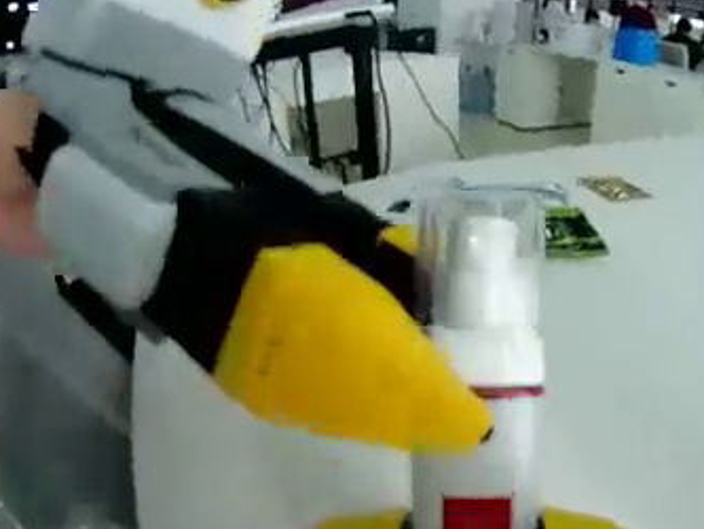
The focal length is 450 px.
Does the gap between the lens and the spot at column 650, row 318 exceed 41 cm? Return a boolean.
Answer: False
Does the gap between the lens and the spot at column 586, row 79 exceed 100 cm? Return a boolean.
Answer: True
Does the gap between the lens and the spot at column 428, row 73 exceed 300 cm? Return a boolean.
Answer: False
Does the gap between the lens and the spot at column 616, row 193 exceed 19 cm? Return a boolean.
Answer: True
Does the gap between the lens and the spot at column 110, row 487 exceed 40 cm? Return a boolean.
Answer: False
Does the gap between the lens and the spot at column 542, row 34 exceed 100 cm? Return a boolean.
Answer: True
